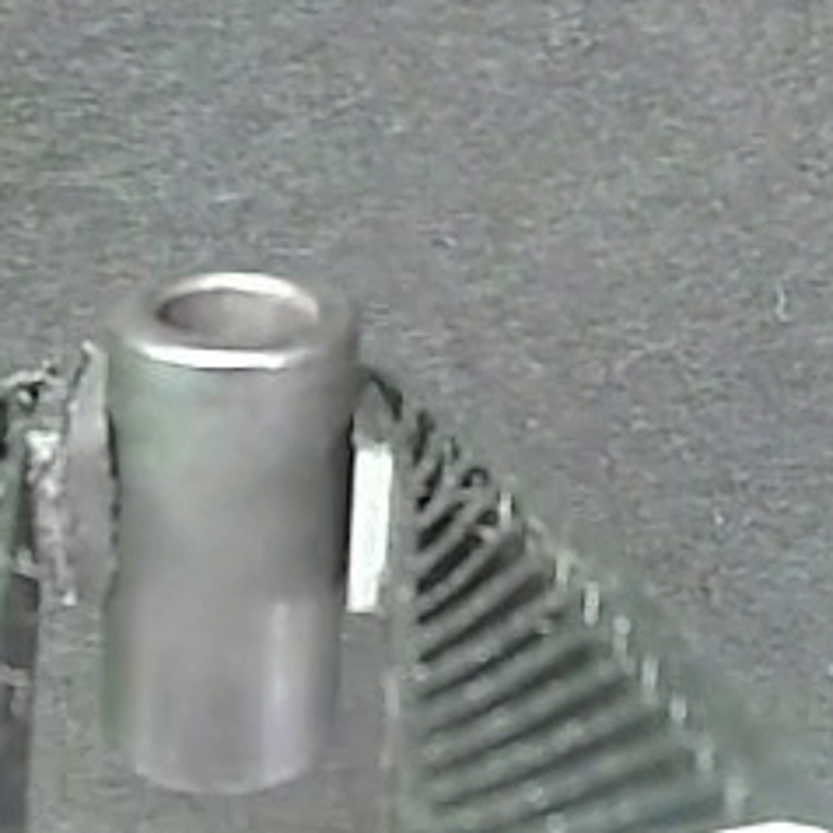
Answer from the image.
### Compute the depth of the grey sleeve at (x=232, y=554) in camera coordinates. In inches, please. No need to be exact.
5 in from the camera.

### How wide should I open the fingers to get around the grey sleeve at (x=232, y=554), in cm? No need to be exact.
Something like 2 cm.

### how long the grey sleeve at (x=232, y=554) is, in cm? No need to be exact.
Best guess, 4 cm.

